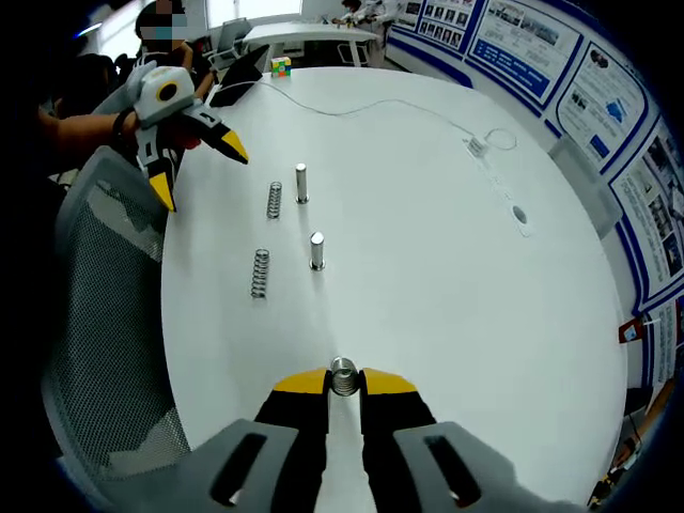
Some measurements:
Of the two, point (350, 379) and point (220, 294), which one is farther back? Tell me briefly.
Point (220, 294).
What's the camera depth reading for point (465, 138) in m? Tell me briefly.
Close to 0.414 m.
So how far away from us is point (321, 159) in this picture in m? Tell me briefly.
0.315 m or so.
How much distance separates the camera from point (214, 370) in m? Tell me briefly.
Roughly 0.185 m.
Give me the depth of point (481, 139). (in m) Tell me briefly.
It's 0.356 m away.
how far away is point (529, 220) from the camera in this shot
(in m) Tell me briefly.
Roughly 0.333 m.
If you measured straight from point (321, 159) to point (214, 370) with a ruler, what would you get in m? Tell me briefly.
About 0.314 m.
